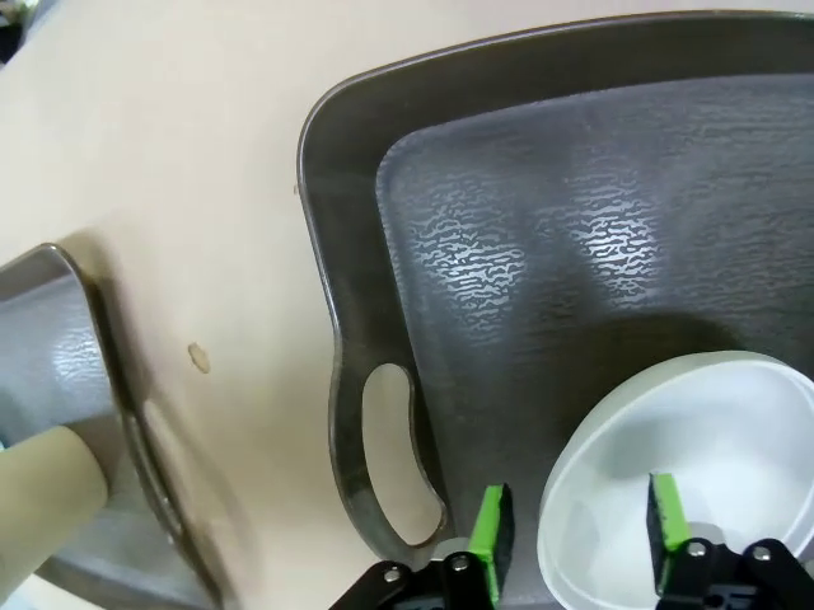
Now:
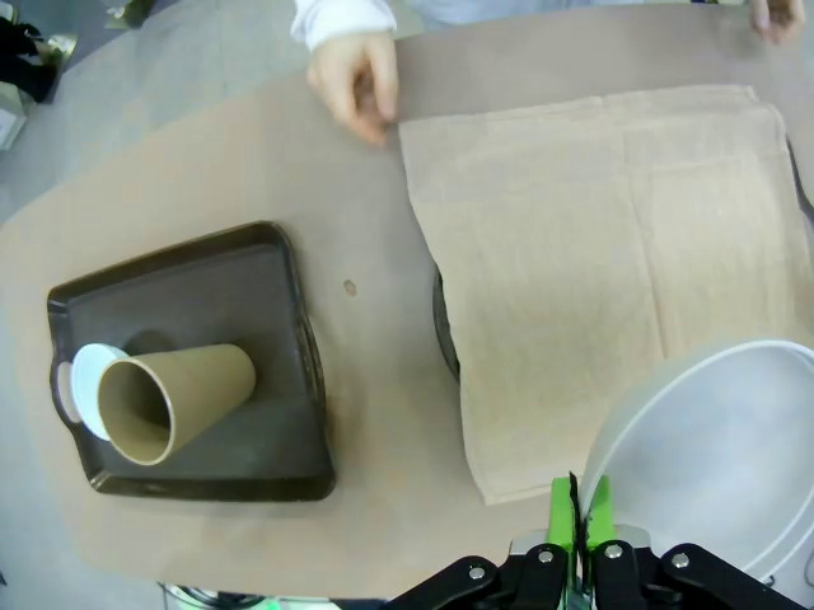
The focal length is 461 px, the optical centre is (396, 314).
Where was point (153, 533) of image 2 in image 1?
out of view
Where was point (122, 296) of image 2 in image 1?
out of view
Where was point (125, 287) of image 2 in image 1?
out of view
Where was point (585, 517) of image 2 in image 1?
on the gripper
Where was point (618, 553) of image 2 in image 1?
on the gripper
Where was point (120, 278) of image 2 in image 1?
out of view
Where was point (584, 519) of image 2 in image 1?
on the gripper
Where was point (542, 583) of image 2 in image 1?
on the gripper
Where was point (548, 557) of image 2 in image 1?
on the gripper
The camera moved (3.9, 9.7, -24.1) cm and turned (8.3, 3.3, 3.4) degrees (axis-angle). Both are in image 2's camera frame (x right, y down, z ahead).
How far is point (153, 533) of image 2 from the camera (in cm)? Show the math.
Match in image 1: out of view, so can't triangulate
Estimated depth ≈ 42.6 cm
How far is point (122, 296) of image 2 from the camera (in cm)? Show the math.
Match in image 1: out of view, so can't triangulate
Estimated depth ≈ 37.8 cm
